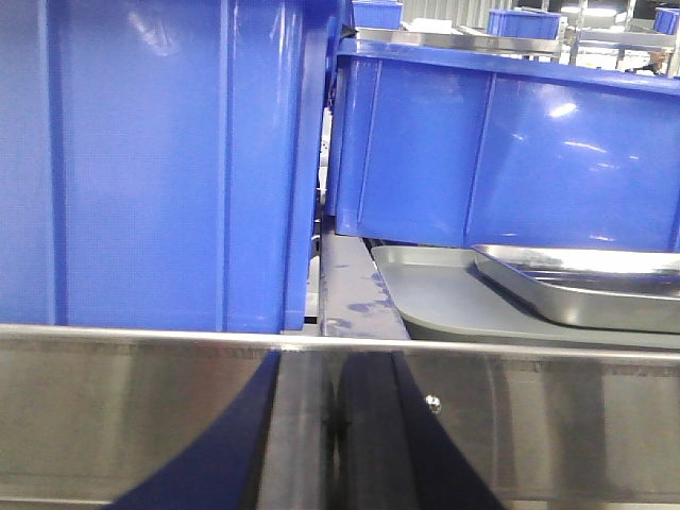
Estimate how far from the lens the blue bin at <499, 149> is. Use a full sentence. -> The distance from the camera to the blue bin at <499, 149> is 19.0 in.
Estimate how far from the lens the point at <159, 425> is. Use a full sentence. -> The distance from the camera to the point at <159, 425> is 8.6 in.
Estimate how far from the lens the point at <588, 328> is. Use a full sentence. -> The distance from the camera to the point at <588, 328> is 13.9 in.
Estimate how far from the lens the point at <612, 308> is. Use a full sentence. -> The distance from the camera to the point at <612, 308> is 13.3 in.
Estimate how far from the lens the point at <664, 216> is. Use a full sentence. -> The distance from the camera to the point at <664, 216> is 20.6 in.
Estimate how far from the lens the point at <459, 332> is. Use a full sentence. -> The distance from the camera to the point at <459, 332> is 13.3 in.
